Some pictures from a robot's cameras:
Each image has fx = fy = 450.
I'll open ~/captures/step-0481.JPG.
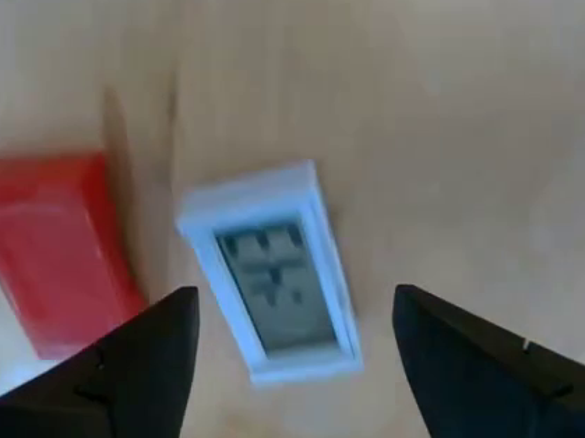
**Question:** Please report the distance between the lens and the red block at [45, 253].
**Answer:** 4.3 inches

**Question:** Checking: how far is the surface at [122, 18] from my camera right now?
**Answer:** 3.9 inches

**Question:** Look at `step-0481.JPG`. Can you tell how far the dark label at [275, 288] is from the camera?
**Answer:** 4.8 inches

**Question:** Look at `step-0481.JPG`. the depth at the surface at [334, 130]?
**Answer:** 4.4 inches

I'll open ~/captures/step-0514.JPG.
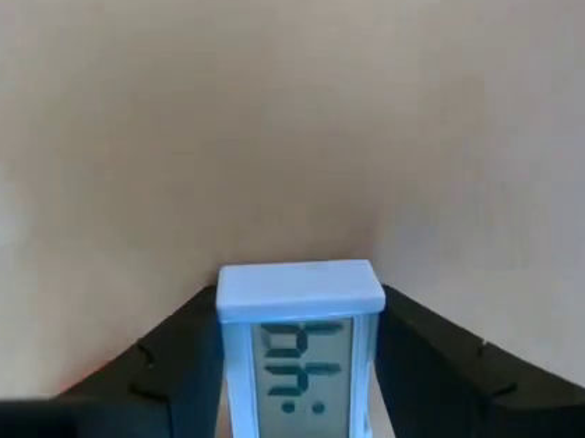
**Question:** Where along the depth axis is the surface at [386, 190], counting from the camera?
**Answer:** 4.2 inches

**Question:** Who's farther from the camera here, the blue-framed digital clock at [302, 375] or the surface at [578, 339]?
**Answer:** The surface at [578, 339]

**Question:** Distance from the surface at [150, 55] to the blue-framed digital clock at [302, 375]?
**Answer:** 2.9 inches

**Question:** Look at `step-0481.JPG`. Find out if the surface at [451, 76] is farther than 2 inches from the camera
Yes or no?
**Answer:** Yes

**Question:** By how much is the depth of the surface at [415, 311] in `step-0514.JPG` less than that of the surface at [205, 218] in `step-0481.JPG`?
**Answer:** 0.9 inches

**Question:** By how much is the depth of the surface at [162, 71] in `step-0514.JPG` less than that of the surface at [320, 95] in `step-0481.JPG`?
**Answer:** 0.8 inches

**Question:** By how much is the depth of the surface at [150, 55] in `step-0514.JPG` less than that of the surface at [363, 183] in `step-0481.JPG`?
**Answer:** 1.3 inches

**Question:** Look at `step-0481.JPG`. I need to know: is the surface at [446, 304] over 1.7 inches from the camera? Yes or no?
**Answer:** Yes

